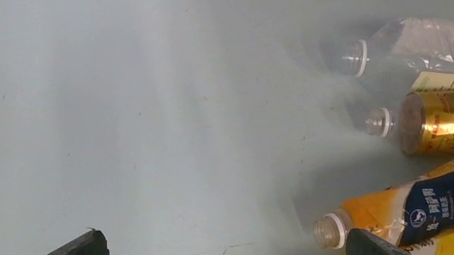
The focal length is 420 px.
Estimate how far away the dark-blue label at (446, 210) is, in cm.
37.2
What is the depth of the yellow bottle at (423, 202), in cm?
35.7
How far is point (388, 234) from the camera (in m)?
0.341
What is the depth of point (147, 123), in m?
0.449
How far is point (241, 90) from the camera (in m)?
0.482
